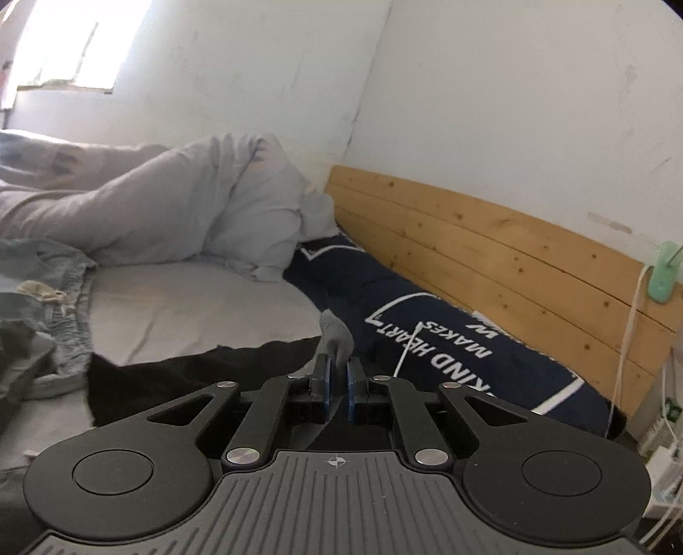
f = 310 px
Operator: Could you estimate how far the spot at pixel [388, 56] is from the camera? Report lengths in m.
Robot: 1.200 meters.
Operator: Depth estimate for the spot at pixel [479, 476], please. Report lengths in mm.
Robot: 48 millimeters.
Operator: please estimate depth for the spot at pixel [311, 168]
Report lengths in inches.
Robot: 54.9 inches.
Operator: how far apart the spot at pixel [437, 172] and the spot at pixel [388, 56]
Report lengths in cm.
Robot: 73.0 centimeters.
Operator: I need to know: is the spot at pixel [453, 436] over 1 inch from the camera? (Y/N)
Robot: Y.
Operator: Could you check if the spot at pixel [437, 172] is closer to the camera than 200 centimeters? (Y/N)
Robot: Y.
